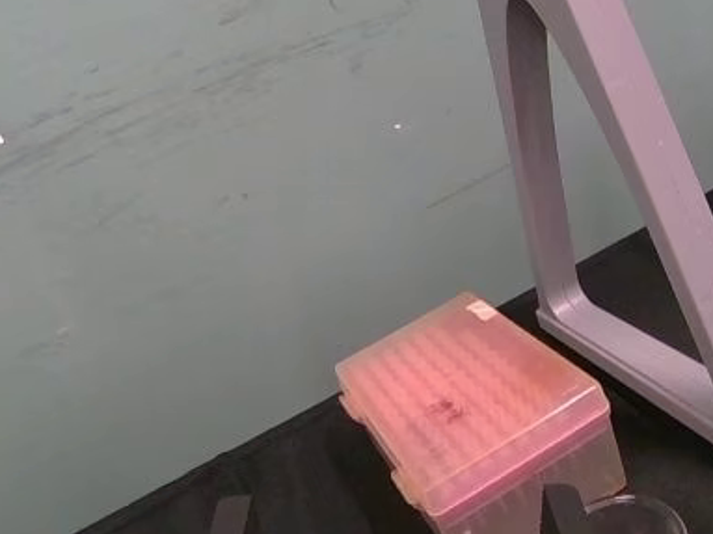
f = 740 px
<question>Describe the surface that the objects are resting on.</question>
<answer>The objects are resting on a black surface in front of a scuffed grey-green panel.</answer>
<question>please estimate depth for the pink tip box at (479, 425)</question>
<answer>Around 0.279 metres.</answer>
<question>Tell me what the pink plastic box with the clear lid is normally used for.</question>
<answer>It looks like a laboratory rack box, normally used for storing pipette tips or small tubes.</answer>
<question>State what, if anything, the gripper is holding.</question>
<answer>The gripper does not appear to be holding anything.</answer>
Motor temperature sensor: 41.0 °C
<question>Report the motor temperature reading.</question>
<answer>The motor temperature is 41.0 °C.</answer>
<question>I'm trying to tell which is farther from the camera, pixel (419, 296) or pixel (123, 45).</question>
<answer>The more distant is pixel (419, 296).</answer>
